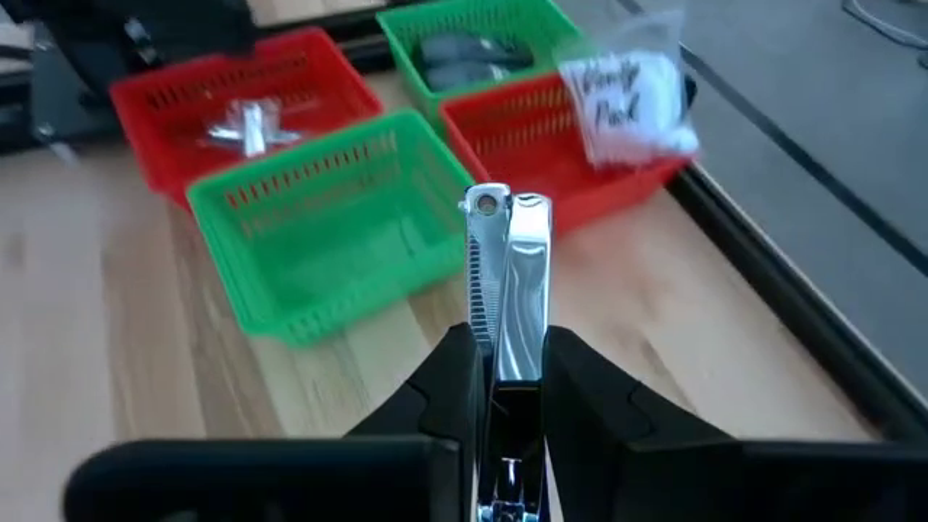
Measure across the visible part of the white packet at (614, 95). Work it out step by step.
Physical size ≈ 7.4 cm
Edges: (575, 103), (683, 81)
Size in pixels = sqrt((683 - 575)^2 + (103 - 81)^2) = 110 px
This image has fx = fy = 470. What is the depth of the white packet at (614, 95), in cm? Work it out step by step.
Distance = focal length * physical size / size in pixels = 470 * 7.4 / 110 = 31.6 cm
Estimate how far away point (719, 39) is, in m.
2.17
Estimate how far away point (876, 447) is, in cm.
3.6
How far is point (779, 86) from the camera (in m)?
2.01
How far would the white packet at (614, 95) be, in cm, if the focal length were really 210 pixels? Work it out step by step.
Distance = focal length * physical size / size in pixels = 210 * 7.4 / 110 = 14.1 cm
